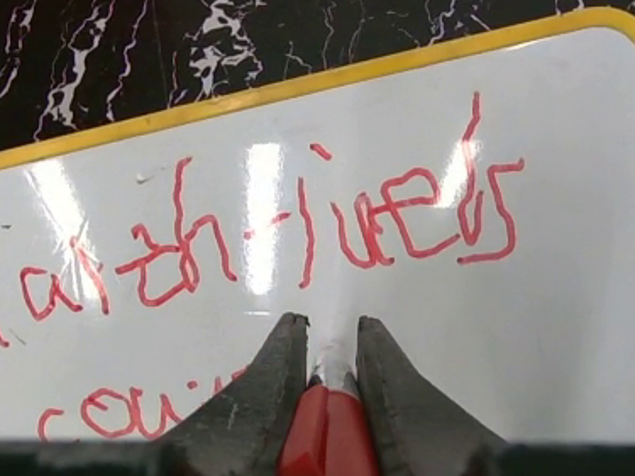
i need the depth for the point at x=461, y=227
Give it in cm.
22.1 centimeters.
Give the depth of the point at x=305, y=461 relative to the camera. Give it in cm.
7.6 centimeters.
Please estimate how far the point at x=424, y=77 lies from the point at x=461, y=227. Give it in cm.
5.1 centimeters.
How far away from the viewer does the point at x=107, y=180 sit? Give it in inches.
8.9 inches.
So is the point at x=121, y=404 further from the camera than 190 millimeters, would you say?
Yep.
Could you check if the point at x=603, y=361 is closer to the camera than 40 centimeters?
Yep.
